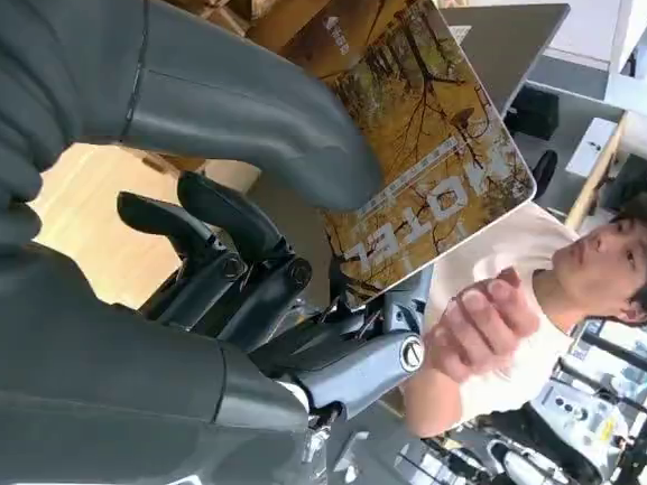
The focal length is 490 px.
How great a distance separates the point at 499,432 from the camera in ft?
6.36

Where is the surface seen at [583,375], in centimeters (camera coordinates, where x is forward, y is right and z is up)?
(201.0, 114.4, -58.8)

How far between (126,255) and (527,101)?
3.01 metres

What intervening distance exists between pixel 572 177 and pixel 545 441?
1.59 metres

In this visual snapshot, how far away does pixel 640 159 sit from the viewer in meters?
2.90

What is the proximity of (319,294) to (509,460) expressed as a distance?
5.754ft

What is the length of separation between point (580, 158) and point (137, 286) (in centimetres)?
277.5

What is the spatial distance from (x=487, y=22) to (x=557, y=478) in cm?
185.2

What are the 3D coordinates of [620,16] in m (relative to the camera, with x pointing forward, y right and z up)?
(0.614, 0.401, 0.308)

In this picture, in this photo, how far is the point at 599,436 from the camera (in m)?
1.76

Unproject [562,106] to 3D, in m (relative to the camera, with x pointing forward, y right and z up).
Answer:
(2.867, 1.484, 0.846)

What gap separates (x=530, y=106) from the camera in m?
2.92

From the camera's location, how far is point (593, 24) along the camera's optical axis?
0.66m

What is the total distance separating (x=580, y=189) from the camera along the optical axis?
105.13 inches

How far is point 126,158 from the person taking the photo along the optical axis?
1.488 ft

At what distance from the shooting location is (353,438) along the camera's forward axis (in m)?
3.82

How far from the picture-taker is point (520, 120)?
9.885 ft

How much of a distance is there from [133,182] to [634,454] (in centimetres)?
210.7
